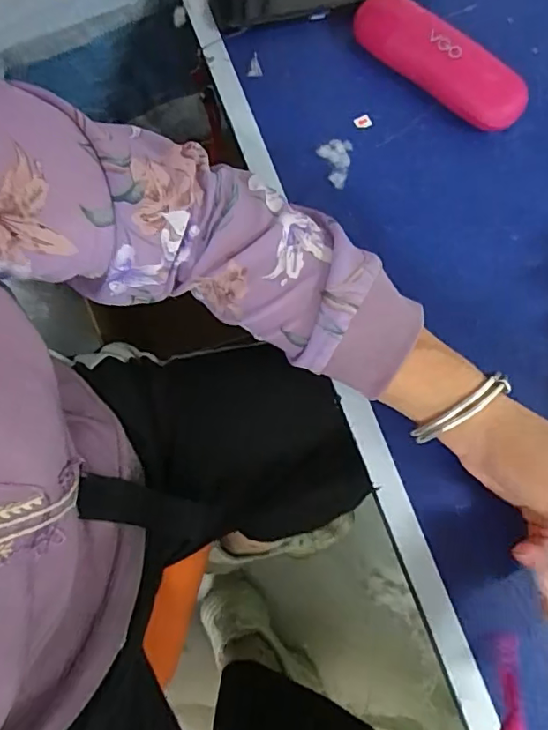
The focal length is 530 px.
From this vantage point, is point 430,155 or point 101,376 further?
point 101,376

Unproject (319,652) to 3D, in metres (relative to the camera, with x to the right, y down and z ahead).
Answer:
(0.071, 0.438, 0.864)

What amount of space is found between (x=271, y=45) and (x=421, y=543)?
0.396 metres

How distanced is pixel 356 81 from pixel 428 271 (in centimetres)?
16.8

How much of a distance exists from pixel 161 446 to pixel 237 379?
0.100m

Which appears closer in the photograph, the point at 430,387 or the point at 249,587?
the point at 430,387

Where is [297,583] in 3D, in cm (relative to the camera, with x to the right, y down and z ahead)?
(4.0, 34.7, 89.2)

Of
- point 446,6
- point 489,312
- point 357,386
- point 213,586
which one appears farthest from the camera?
point 213,586

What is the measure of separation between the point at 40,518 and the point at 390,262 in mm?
285

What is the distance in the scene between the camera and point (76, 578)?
40.4 cm

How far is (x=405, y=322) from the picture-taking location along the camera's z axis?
1.060 ft

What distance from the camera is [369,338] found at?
1.034 feet

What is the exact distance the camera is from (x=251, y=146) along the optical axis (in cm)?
39.9

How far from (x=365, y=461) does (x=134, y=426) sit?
23.4 cm

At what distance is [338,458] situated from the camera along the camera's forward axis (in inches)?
19.87

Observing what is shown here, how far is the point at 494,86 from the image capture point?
1.247ft

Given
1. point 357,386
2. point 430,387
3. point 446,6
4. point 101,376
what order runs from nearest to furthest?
point 430,387 → point 357,386 → point 446,6 → point 101,376

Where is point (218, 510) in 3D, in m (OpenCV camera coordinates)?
(-0.050, 0.131, 0.505)

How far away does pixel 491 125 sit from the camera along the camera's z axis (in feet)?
1.294

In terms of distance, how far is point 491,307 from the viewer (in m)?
0.380

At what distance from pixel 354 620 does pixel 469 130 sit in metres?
0.744

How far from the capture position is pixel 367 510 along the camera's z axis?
2.822 feet

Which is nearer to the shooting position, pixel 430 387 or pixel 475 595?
pixel 430 387
